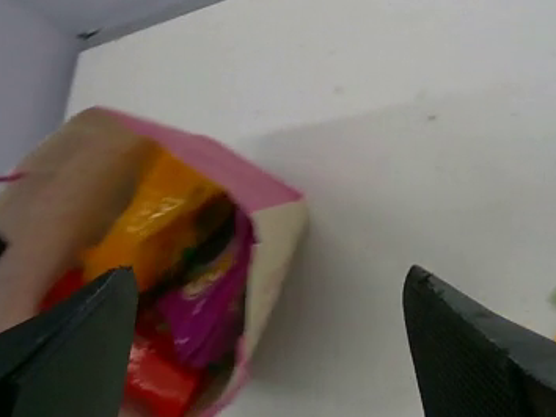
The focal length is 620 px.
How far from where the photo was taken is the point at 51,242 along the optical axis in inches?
16.03

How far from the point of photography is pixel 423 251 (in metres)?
0.499

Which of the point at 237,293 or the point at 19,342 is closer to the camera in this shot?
the point at 19,342

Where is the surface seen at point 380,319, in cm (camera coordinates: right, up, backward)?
(8.3, -9.0, -50.4)

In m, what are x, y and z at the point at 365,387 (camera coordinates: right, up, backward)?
(0.069, -0.143, -0.494)

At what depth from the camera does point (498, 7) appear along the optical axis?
20.57 inches

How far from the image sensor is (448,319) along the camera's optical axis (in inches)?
4.36

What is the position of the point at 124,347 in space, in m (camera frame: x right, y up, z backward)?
(-0.034, -0.031, -0.138)

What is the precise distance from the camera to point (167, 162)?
447 millimetres

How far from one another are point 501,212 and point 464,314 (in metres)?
0.385

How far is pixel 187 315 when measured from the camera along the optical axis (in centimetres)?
45.3

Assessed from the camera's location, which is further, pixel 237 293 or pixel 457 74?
pixel 457 74

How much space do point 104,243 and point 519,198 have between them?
1.020 ft

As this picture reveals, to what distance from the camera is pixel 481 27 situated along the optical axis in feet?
1.727

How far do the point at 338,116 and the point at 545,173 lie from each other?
0.670 feet

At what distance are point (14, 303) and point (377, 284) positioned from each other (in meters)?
0.279

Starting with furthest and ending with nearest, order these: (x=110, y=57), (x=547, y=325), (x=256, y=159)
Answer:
1. (x=110, y=57)
2. (x=256, y=159)
3. (x=547, y=325)

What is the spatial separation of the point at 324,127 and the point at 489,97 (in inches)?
6.30

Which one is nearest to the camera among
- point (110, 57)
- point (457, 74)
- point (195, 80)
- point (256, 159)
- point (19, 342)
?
point (19, 342)

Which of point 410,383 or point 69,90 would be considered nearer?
point 410,383

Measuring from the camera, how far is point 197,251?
48.4cm

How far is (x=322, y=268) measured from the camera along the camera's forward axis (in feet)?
1.810

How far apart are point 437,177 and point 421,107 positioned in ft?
0.229
